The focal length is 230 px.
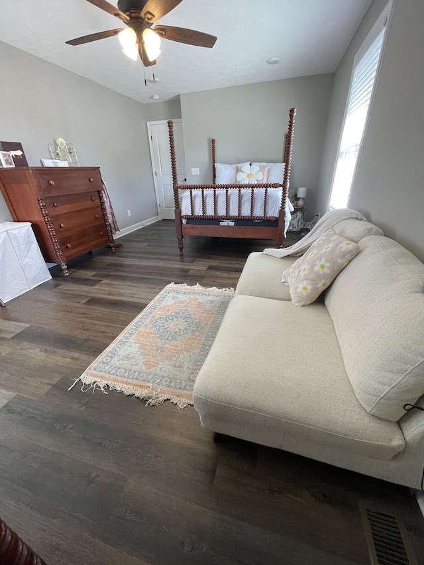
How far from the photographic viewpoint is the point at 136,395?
1.29 metres

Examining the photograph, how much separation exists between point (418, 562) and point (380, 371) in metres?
0.60

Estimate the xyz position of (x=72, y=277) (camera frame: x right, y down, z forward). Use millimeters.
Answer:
(-1680, -56, 2750)

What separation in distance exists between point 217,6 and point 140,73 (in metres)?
1.74

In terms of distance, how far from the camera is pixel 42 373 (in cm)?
145

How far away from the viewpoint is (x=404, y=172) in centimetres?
130

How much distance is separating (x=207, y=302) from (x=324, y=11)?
2933mm

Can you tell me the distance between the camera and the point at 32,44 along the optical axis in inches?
96.6

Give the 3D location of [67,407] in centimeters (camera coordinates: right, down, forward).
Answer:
(-78, 68, 124)

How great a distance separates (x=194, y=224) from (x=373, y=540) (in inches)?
118

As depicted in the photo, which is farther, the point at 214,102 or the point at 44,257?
the point at 214,102

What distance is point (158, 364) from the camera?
147 centimetres

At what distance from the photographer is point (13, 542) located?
0.45m

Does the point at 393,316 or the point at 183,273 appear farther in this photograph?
the point at 183,273

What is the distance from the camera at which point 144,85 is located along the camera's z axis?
3.77 meters

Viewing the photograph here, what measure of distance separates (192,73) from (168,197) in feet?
7.94

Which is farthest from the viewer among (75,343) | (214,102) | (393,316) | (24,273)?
(214,102)

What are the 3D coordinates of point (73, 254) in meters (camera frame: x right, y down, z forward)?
(-1.77, -0.35, 2.91)

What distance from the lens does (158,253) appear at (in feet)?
11.3

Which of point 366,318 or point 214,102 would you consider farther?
point 214,102

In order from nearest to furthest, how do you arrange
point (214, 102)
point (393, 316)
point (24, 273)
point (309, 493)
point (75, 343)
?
1. point (393, 316)
2. point (309, 493)
3. point (75, 343)
4. point (24, 273)
5. point (214, 102)

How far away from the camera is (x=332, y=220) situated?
5.83ft

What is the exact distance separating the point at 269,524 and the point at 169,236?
3977 millimetres
